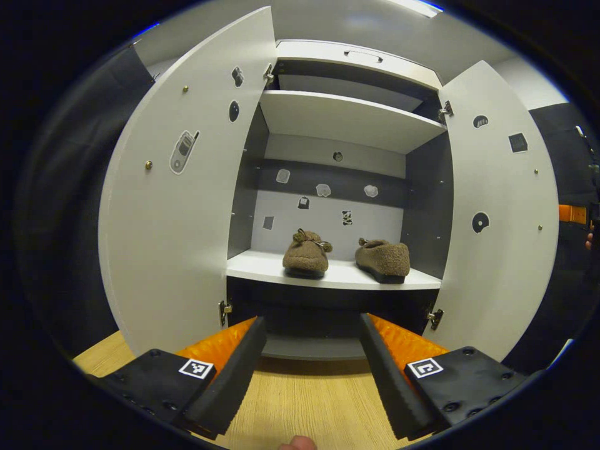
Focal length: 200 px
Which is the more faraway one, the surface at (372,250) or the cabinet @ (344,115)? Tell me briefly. The cabinet @ (344,115) is further away.
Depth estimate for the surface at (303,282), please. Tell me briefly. Maybe 35.8 centimeters.
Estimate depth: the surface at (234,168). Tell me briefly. It's 33.5 centimeters away.
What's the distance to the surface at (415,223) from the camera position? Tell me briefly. 54.8 centimeters or so.
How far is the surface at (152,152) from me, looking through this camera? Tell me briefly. Looks like 12.9 centimeters.
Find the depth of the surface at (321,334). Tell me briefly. About 42.6 centimeters.
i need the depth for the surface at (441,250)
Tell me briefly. 39.4 centimeters from the camera.
